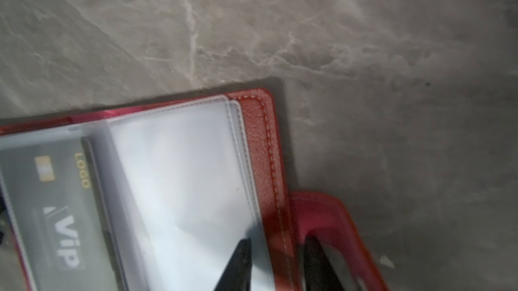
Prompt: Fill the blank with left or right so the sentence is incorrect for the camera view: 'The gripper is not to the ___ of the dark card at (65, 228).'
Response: right

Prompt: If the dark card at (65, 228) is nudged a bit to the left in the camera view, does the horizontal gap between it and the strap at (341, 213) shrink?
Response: no

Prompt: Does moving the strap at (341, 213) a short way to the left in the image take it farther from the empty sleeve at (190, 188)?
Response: no

